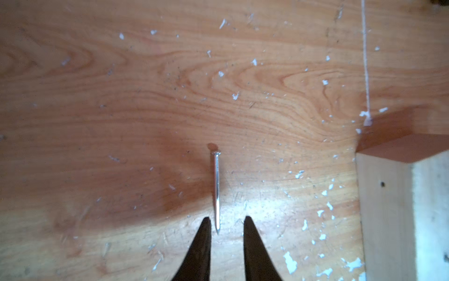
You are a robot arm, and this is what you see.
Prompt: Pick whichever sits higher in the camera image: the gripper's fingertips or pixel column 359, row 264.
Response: The gripper's fingertips

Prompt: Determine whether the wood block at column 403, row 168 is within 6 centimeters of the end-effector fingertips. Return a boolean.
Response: False

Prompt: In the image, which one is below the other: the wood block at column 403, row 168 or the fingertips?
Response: The fingertips

